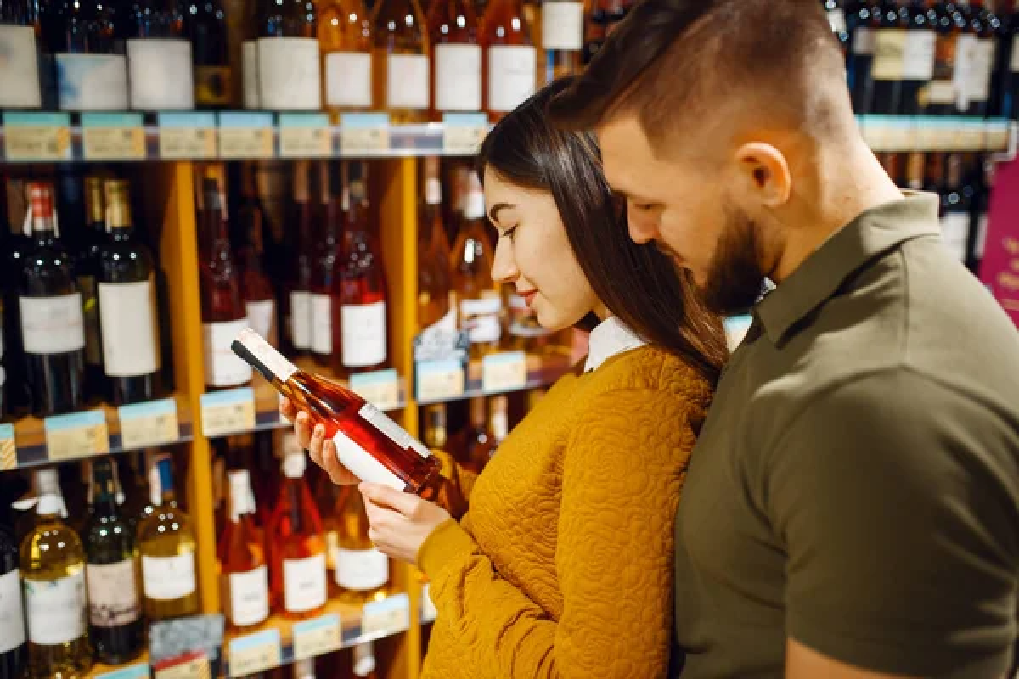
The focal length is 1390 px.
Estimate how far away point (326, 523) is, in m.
2.221
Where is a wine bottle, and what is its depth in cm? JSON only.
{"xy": [51, 314], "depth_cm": 179.3}
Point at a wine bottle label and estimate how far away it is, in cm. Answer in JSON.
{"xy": [129, 328], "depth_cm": 185.2}
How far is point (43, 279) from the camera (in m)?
1.792
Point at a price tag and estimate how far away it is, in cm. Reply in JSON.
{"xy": [112, 136], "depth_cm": 174.9}
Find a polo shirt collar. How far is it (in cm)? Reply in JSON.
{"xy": [846, 258], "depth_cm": 118.2}
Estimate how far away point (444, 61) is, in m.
2.000
